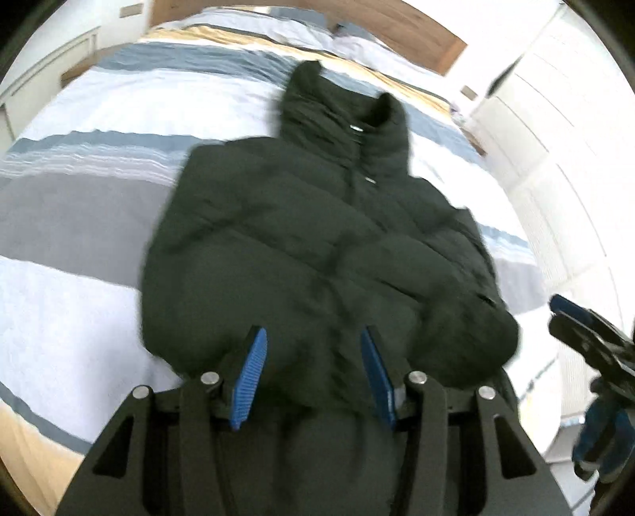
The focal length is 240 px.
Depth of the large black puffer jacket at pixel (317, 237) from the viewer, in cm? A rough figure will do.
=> About 21 cm.
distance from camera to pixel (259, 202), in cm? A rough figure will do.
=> About 22 cm.
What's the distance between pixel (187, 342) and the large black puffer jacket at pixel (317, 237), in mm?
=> About 135 mm.
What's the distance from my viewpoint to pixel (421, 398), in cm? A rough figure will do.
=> About 6 cm.
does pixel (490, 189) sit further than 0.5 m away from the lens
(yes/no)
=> Yes.
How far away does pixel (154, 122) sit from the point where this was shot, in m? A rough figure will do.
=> About 0.32 m.
